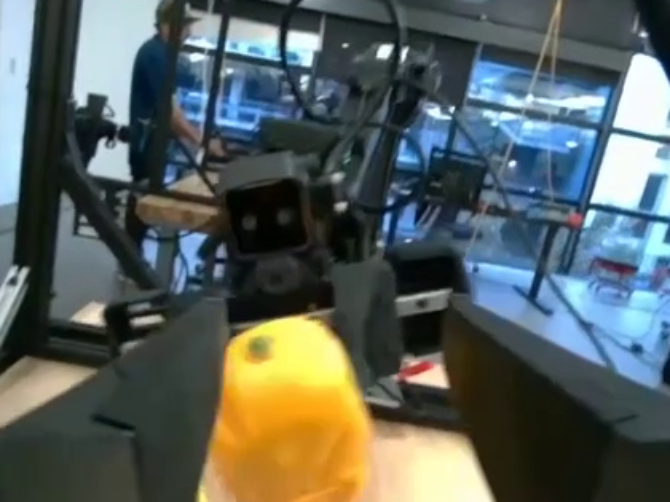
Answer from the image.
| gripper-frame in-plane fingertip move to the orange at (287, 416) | left 1.3 cm, down 4.5 cm |
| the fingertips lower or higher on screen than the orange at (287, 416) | higher |
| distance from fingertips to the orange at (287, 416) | 5.3 cm |
